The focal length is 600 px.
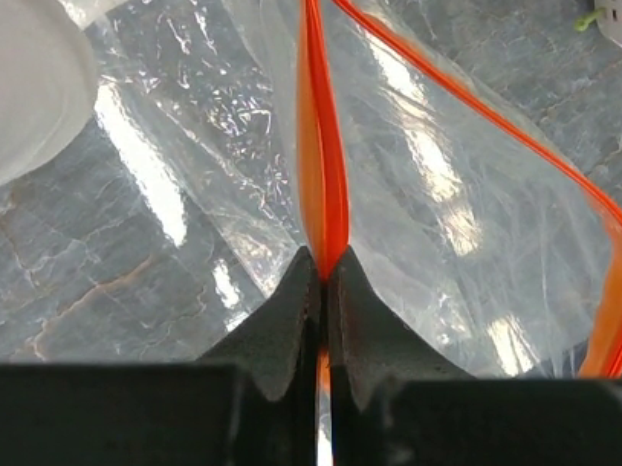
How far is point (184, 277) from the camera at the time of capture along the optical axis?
0.332 m

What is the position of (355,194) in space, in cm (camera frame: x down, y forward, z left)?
(-2.1, 32.6, -2.4)

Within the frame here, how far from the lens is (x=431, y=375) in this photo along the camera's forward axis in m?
0.077

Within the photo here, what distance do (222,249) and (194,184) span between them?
0.040 m

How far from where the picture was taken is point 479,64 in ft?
1.035

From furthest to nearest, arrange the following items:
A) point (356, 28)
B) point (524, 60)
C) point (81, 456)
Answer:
point (524, 60) → point (356, 28) → point (81, 456)

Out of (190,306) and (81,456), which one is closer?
(81,456)

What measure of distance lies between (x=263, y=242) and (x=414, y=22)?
0.143m

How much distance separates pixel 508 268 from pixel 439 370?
302 millimetres

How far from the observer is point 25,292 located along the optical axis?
32.2cm

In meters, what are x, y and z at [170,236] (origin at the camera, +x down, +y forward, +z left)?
(0.001, 0.323, 0.075)

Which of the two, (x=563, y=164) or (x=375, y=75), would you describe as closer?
(x=375, y=75)

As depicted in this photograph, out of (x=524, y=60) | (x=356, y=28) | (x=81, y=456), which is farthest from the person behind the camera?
(x=524, y=60)

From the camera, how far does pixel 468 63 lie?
314 millimetres

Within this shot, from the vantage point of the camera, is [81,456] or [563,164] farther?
[563,164]

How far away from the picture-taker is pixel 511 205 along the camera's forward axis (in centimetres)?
34.7

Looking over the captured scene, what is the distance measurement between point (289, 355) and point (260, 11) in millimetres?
238

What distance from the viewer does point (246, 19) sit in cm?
28.8

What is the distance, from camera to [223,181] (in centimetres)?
31.7

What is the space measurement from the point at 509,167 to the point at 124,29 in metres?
0.219

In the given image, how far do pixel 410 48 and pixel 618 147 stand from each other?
0.146m

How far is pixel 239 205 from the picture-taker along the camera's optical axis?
0.323 meters

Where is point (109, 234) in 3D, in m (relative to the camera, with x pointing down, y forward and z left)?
(0.000, 0.318, 0.105)
